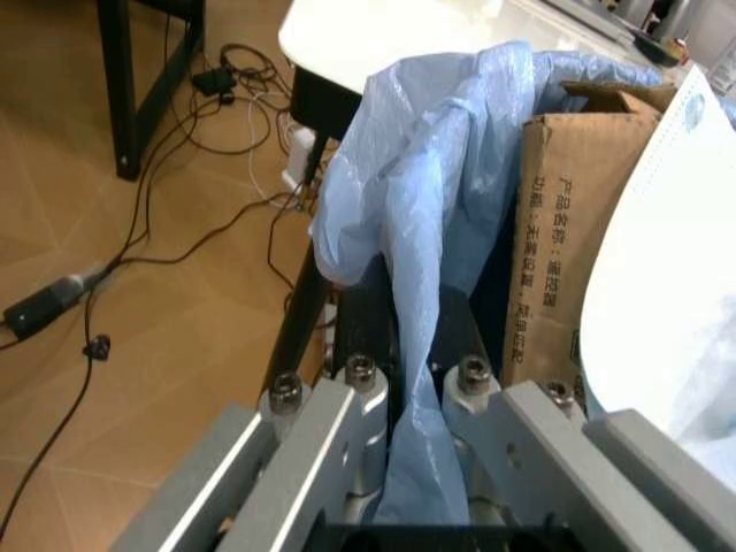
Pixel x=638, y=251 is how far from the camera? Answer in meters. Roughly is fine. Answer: I'd say 0.14 meters.
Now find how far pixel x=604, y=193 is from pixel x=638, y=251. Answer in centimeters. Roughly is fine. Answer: I get 2 centimeters.
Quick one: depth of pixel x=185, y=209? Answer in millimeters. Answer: I'd say 1139 millimeters.
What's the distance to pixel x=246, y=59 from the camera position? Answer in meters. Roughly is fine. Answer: It's 1.67 meters away.
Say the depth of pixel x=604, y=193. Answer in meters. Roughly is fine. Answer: Maybe 0.14 meters.
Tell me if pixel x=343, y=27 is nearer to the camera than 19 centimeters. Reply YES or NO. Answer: NO
